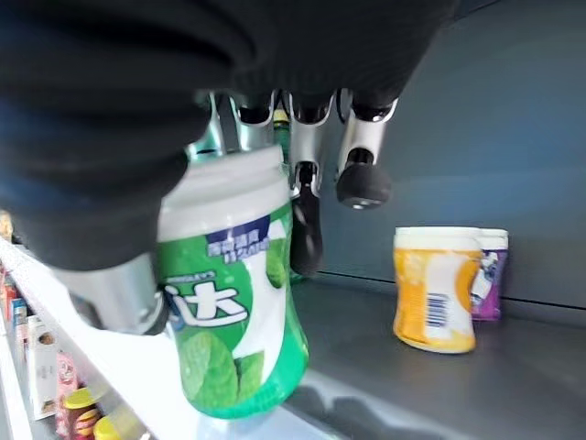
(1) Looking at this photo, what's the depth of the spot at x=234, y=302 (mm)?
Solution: 93
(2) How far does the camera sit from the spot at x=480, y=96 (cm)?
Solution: 35.0
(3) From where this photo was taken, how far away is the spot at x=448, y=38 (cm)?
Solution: 37.6
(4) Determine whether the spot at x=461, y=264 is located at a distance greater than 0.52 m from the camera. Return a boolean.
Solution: false
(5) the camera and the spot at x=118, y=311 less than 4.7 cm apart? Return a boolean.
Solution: false
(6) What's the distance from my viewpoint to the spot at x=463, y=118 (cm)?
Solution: 36.3
